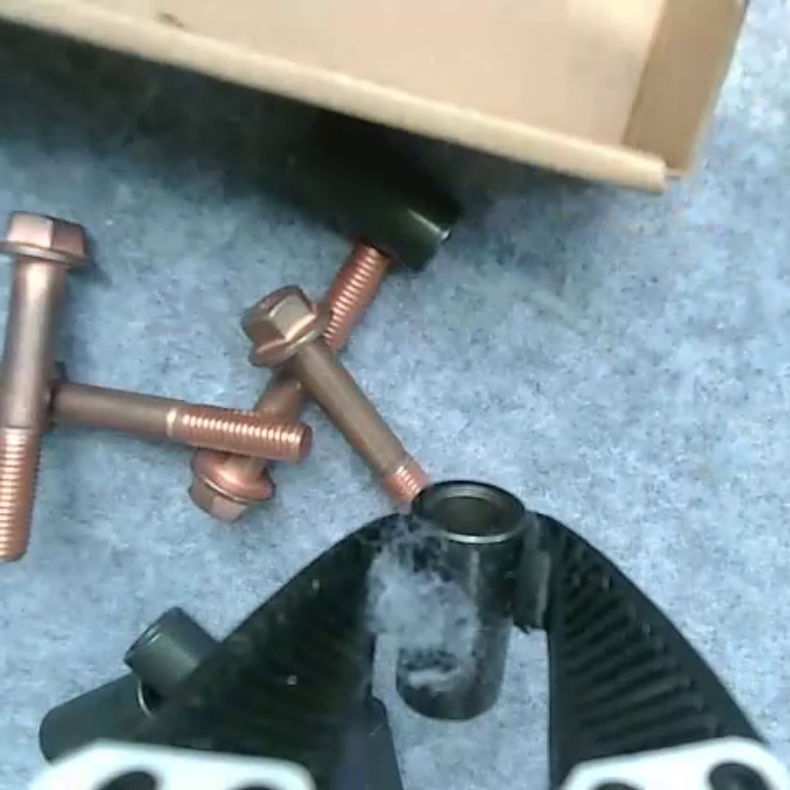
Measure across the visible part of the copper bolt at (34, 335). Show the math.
True span ≈ 6.6 cm
Opposite edges: (30, 526), (37, 215)
Span in the image = sqrt((37 - 30)^2 + (526 - 215)^2) = 311 px
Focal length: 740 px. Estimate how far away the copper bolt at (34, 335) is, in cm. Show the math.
Distance = focal length * true span / span in the image = 740 * 6.6 / 311 = 15.7 cm
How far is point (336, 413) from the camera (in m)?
0.164
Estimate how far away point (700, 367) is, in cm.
17.6
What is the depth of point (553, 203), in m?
0.164
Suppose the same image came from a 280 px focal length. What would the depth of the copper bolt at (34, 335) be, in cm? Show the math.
Distance = focal length * true span / span in the image = 280 * 6.6 / 311 = 5.9 cm
